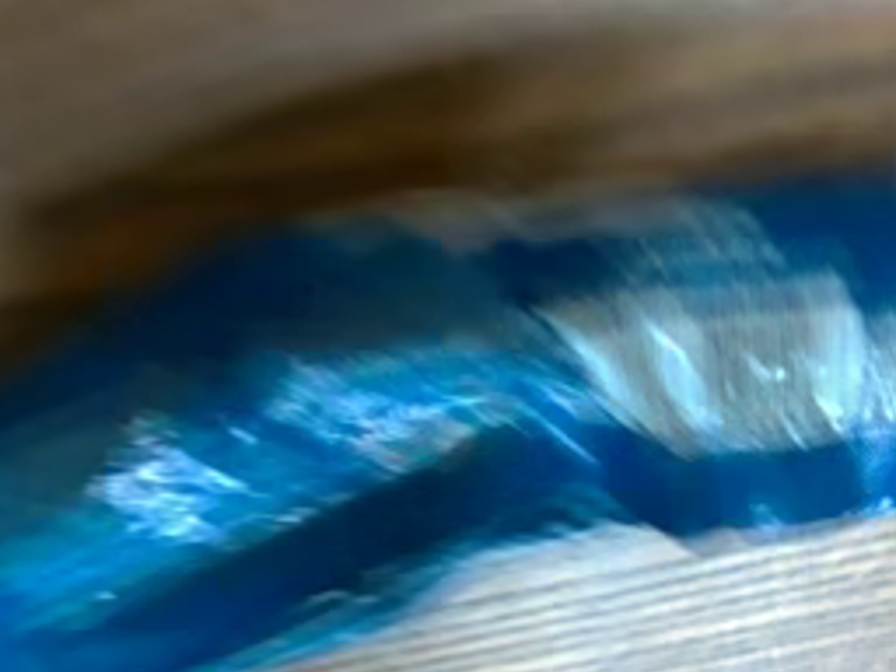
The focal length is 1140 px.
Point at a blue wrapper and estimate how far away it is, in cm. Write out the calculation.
Location: (418, 386)
Endpoints: (323, 229), (415, 596)
Apparent span = √((415 − 323)² + (596 − 229)²) = 378 px
Physical span ≈ 4.8 cm
Distance from the camera = focal length × physical span ÷ apparent span = 1140 × 4.8 ÷ 378 = 14.5 cm
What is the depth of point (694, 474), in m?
0.139
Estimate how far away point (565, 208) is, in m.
0.140
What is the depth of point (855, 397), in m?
0.136
